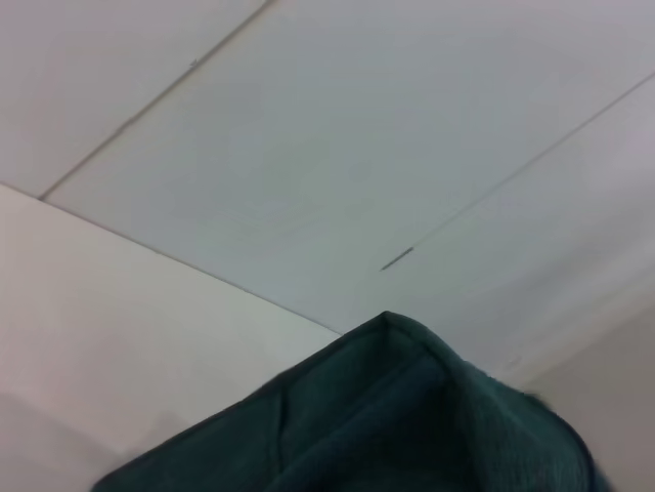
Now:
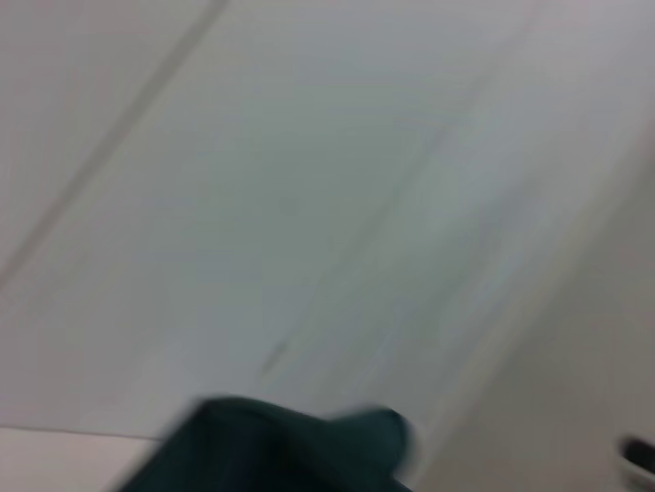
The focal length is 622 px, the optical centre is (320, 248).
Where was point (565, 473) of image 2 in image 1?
[613, 452]
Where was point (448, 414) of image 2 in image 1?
[517, 358]
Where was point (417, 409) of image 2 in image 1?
[491, 344]
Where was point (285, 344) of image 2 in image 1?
[396, 241]
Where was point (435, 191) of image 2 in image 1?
[619, 124]
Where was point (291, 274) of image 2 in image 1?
[433, 169]
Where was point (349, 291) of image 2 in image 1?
[481, 207]
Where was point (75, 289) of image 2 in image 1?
[218, 113]
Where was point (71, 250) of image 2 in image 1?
[227, 67]
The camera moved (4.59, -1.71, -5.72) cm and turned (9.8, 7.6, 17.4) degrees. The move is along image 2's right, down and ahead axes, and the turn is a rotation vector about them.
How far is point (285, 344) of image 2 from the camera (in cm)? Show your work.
Match in image 1: (396, 241)
Lens distortion: small
With the camera's turn undone = (396, 241) rotated by (-9.8, -7.6, -17.4) degrees = (325, 336)
Parallax in x = 325 - 285 = 40 px
Pixels from centre = 325 - 320 = 5 px
Depth = (focal length * move right - pixels from centre * move ahead) / parallax = (622 * 4.59 - 5 * (-5.72)) / 40 = (2854.98 - (-28.6)) / 40 = 2883.58 / 40 = 72.1 cm
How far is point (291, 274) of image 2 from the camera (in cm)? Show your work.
Match in image 1: (433, 169)
Lens distortion: small
With the camera's turn undone = (433, 169) rotated by (-9.8, -7.6, -17.4) degrees = (337, 258)
Parallax in x = 337 - 291 = 46 px
Pixels from centre = 337 - 320 = 17 px
Depth = (focal length * move right - pixels from centre * move ahead) / parallax = (622 * 4.59 - 17 * (-5.72)) / 46 = (2854.98 - (-97.24)) / 46 = 2952.22 / 46 = 64.2 cm
